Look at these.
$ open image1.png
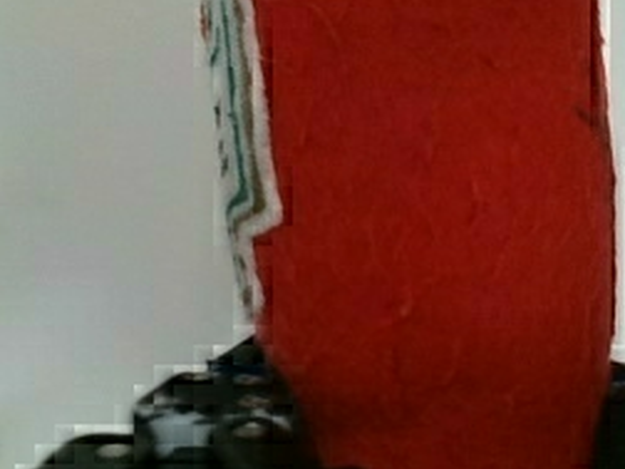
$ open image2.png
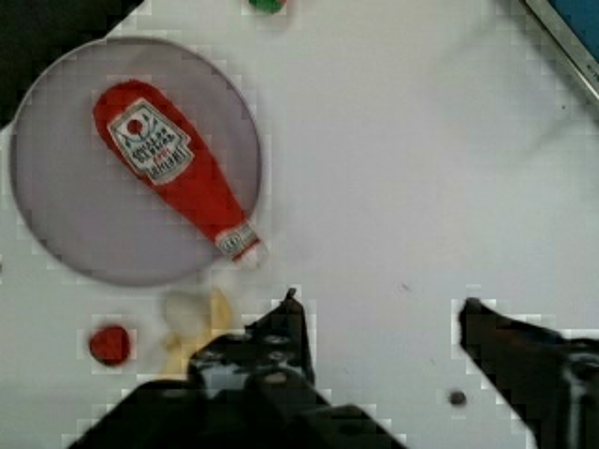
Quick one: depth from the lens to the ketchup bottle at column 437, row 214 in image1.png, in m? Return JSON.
{"answer_m": 0.122}

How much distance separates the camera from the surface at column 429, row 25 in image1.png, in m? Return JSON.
{"answer_m": 0.123}

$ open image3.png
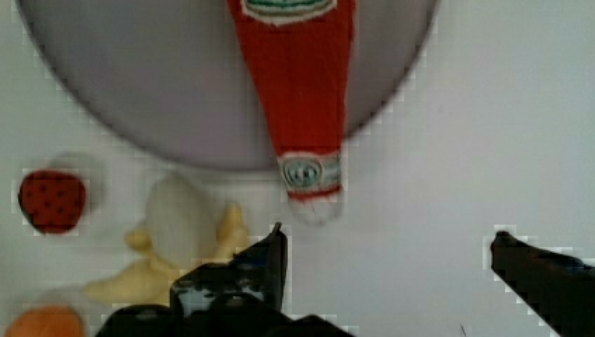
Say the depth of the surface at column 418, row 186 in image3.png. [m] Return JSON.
{"answer_m": 0.278}

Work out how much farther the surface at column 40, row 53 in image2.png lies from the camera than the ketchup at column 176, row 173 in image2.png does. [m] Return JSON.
{"answer_m": 0.735}

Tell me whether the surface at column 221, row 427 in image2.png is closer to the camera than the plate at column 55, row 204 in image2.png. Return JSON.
{"answer": true}

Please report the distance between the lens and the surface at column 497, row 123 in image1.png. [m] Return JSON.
{"answer_m": 0.123}

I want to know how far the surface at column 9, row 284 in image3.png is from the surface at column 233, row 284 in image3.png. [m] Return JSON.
{"answer_m": 0.248}

